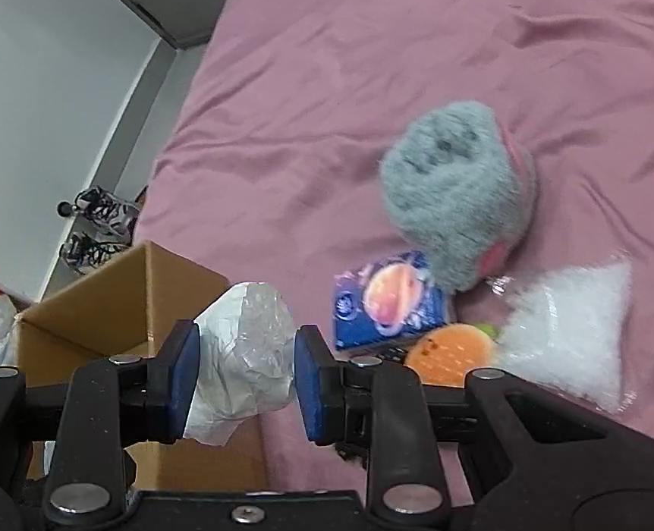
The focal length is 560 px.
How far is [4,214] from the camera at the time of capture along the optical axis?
120.5 cm

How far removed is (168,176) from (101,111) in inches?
42.16

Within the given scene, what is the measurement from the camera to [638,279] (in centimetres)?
24.2

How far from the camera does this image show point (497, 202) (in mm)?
254

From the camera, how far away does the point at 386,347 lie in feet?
1.008

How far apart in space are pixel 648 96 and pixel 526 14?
4.33 inches

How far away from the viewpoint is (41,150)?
127.6 centimetres

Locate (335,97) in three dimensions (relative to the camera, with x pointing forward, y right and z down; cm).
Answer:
(42.4, 0.8, -12.9)

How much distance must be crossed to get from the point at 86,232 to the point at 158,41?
2.225ft

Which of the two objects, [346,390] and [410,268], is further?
[410,268]

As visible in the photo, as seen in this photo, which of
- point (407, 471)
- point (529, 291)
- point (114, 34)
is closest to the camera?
point (407, 471)

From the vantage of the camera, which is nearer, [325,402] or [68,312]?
[325,402]

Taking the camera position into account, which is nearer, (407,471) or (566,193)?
(407,471)

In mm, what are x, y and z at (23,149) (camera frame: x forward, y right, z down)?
(1237, -746, -278)

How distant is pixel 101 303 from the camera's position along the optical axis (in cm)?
37.2

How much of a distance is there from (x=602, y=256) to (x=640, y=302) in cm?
3.2

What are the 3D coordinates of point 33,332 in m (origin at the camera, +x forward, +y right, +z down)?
(0.383, -0.217, 0.055)

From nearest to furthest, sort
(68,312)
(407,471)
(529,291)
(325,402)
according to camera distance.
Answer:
(407,471)
(325,402)
(529,291)
(68,312)

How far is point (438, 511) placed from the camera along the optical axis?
0.060 meters

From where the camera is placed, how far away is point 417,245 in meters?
0.277

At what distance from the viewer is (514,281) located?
28.5 centimetres

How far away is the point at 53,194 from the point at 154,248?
1160mm

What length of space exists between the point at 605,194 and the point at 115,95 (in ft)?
4.790
